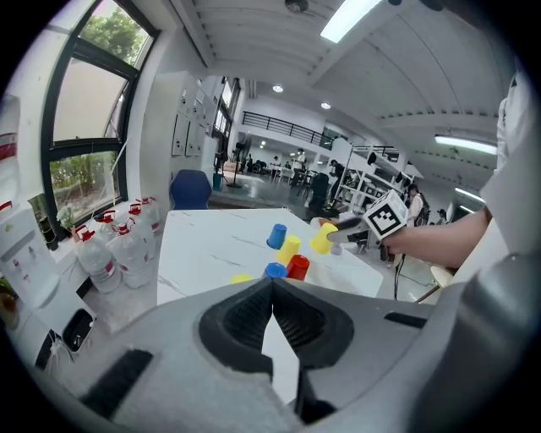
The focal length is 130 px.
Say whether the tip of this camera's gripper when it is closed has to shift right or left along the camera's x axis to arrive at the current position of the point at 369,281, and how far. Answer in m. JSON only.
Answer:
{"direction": "right", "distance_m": 0.362}

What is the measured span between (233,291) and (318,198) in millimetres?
2634

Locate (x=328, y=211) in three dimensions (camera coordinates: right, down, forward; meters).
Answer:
(1.202, -0.095, 2.513)

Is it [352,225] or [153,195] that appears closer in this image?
[352,225]

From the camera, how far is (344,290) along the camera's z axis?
0.33 meters

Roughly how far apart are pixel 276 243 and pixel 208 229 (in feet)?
0.88

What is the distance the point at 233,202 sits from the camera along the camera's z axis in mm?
2402

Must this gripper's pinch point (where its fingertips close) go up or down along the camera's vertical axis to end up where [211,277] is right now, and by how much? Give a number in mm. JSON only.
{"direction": "down", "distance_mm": 100}

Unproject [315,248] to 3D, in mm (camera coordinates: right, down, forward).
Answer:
(136, 99, 366)

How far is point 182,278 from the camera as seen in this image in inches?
9.81

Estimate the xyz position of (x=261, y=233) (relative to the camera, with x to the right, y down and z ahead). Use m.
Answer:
(-0.037, 0.077, 0.533)

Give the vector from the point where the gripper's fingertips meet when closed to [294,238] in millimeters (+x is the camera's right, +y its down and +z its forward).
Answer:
(69, 22, 291)

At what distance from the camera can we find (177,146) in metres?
1.08

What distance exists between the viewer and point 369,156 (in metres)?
1.93

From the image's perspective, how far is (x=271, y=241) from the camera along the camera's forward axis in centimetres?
46.0

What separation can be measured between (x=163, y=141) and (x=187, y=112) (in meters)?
0.44

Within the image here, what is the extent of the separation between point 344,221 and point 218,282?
15.21 inches

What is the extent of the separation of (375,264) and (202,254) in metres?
2.63

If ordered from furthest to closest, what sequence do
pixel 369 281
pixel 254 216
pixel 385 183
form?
1. pixel 385 183
2. pixel 254 216
3. pixel 369 281

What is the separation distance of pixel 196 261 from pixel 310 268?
351 millimetres

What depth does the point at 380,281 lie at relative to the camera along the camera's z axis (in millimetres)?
377

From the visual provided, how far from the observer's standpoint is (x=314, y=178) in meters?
2.51

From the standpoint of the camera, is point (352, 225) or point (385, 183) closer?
point (352, 225)

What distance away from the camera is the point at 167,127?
90.1 centimetres

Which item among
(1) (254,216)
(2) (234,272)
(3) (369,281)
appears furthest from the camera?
(1) (254,216)

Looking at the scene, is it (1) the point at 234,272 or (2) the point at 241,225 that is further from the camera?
(2) the point at 241,225

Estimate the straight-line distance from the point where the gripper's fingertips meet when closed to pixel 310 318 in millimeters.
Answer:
50
